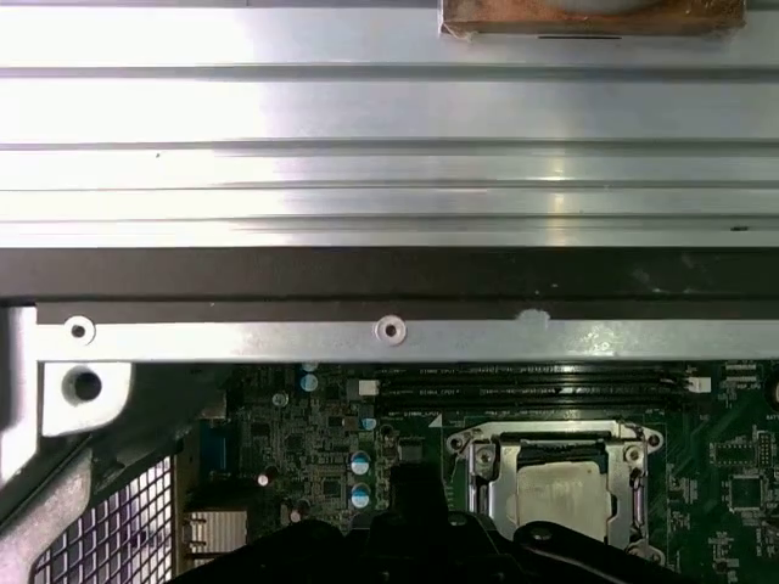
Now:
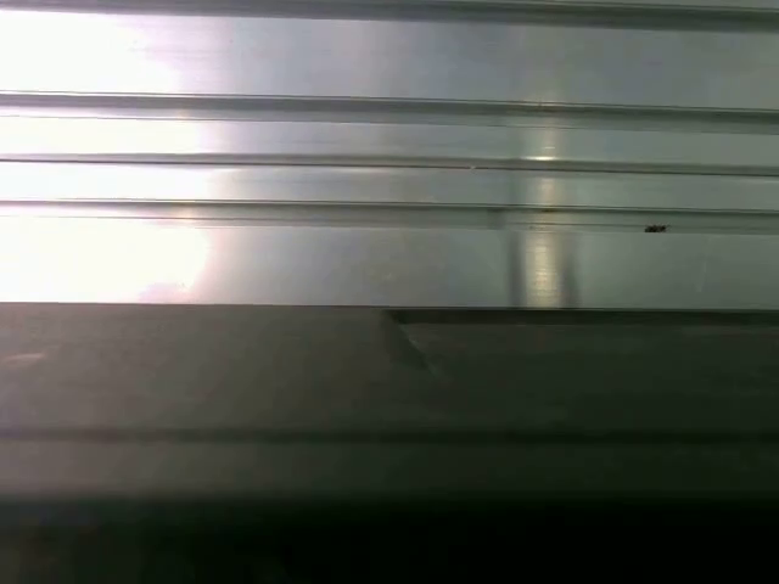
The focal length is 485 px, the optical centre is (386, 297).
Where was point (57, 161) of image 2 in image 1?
[300, 187]
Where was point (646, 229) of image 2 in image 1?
[732, 229]
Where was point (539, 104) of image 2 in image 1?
[652, 139]
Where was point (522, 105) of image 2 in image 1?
[640, 140]
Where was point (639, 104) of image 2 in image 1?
[725, 137]
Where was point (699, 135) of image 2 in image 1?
[770, 159]
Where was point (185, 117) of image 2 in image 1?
[395, 154]
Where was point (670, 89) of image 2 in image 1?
[748, 126]
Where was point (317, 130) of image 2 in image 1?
[491, 162]
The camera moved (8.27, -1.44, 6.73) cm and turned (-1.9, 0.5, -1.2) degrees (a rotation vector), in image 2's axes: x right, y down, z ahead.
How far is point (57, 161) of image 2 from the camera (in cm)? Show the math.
In image 1: (300, 187)
Lens distortion: small
Without the rotation = (300, 187) rotated by (1.9, -0.5, 1.2) degrees = (297, 168)
Shift in x = 297 - 57 = 240 px
Pixels from centre = 297 - 386 = -89 px
Depth = (focal length · move right - pixels from centre · move ahead) / shift = (485 · 8.27 - (-89) · 6.73) / 240 = (4010.95 - (-598.97)) / 240 = 4609.92 / 240 = 19.2 cm
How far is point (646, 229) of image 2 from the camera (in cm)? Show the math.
In image 1: (732, 229)
Lens distortion: small
Without the rotation = (732, 229) rotated by (1.9, -0.5, 1.2) degrees = (729, 220)
Shift in x = 729 - 646 = 83 px
Pixels from centre = 729 - 386 = 343 px
Depth = (focal length · move right - pixels from centre · move ahead) / shift = (485 · 8.27 - 343 · 6.73) / 83 = (4010.95 - 2308.39) / 83 = 1702.56 / 83 = 20.5 cm
